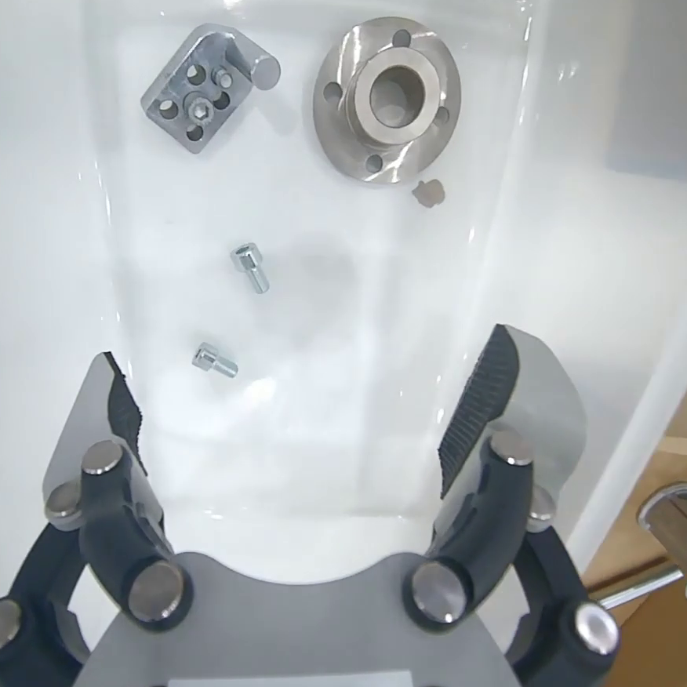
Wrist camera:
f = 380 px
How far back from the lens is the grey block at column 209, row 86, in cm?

Around 13.9 centimetres.

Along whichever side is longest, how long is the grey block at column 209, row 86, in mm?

Around 46 millimetres.

